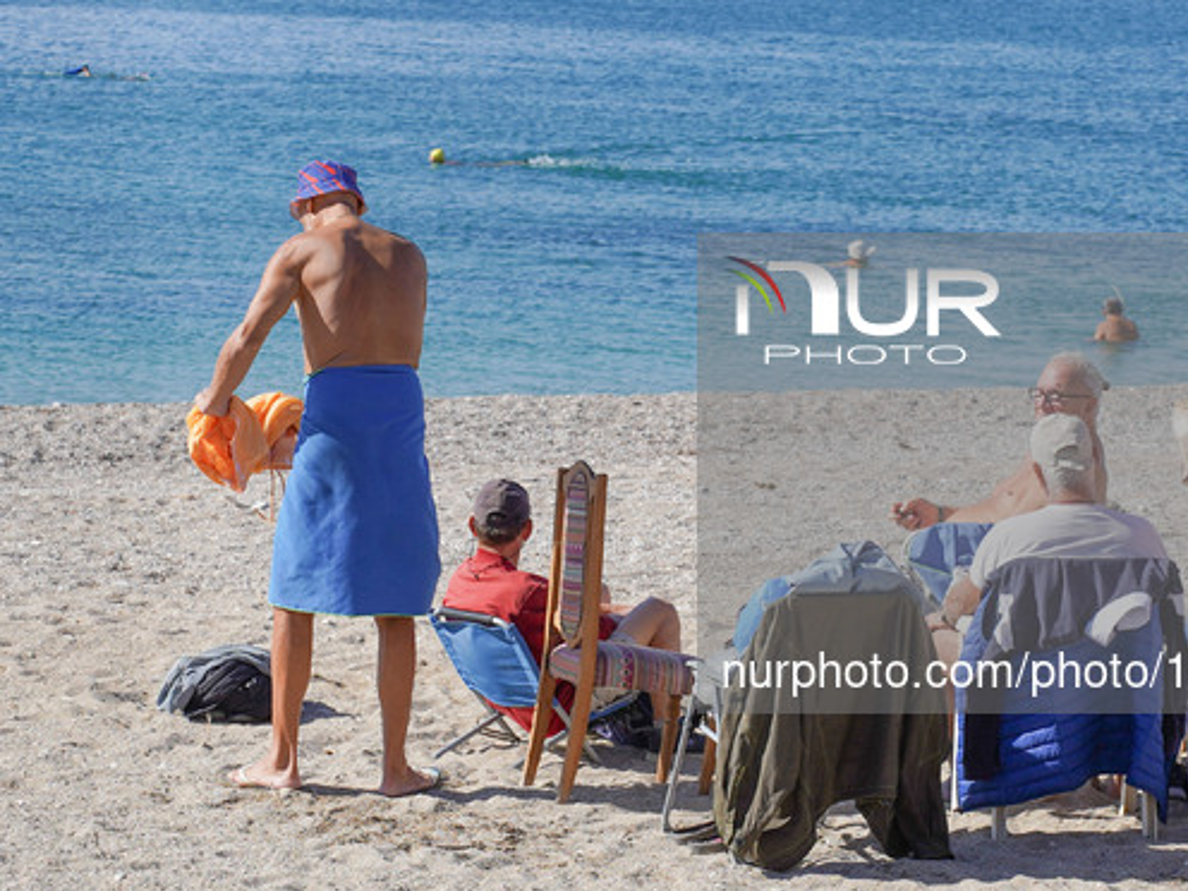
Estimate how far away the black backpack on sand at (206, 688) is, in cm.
1118.0
